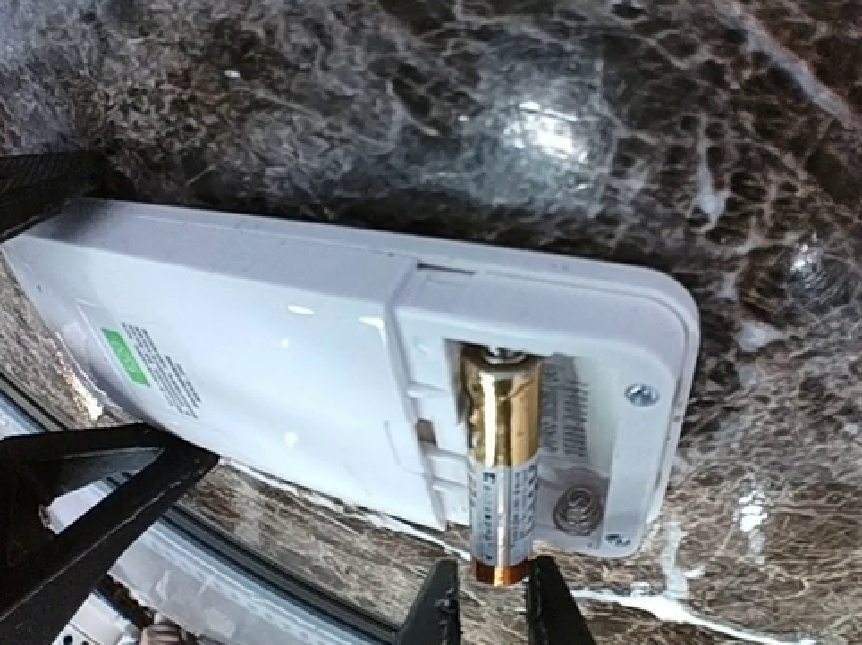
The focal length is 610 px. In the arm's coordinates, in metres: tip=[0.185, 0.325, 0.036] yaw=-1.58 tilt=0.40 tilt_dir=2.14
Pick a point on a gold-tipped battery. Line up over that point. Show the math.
Gold-tipped battery: at (498, 377)
Where the gripper would land: (493, 581)
Gap right in the image ≈ -0.001 m
Gap up in the image ≈ 0.043 m
Image right, in the arm's axes = (cos(yaw), sin(yaw)) = (cos(-1.58), sin(-1.58)) = (-0.009, -1.000)
Image up, in the arm's axes = (-sin(yaw), cos(yaw)) = (1.000, -0.009)
Move = gap right * image right + gap up * image up = -0.001 * (-0.009, -1.000) + 0.043 * (1.000, -0.009) = (0.043, 0.001) m
Target = tip + move = (0.185, 0.325) + (0.043, 0.001) = (0.228, 0.326) m
Distance to move = sqrt(0.043^2 + 0.001^2) = 0.043 m
Already lined up (within 0.02 m)? 0.043 >= 0.02, so no
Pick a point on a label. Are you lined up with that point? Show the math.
Label: at (501, 492)
Where the gripper would land: (493, 581)
Gap right in the image ≈ 0.000 m
Gap up in the image ≈ 0.023 m
Image right, in the arm's axes = (cos(yaw), sin(yaw)) = (cos(-1.58), sin(-1.58)) = (-0.009, -1.000)
Image up, in the arm's axes = (-sin(yaw), cos(yaw)) = (1.000, -0.009)
Move = gap right * image right + gap up * image up = 0.000 * (-0.009, -1.000) + 0.023 * (1.000, -0.009) = (0.023, 0.000) m
Target = tip + move = (0.185, 0.325) + (0.023, 0.000) = (0.208, 0.325) m
Distance to move = sqrt(0.023^2 + 0.000^2) = 0.023 m
Lined up (within 0.02 m)? 0.023 >= 0.02, so no
